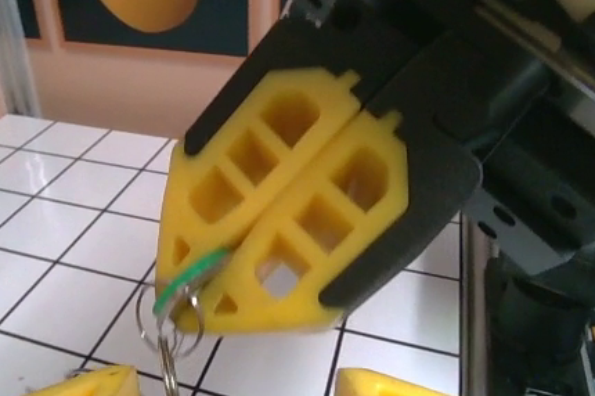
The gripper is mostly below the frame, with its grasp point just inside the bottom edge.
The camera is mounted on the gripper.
Q: You're looking through the wrist camera. How would you move to aim straight at the thin green key at (197, 269)?
A: left: 0.8 centimetres; up: 0.7 centimetres
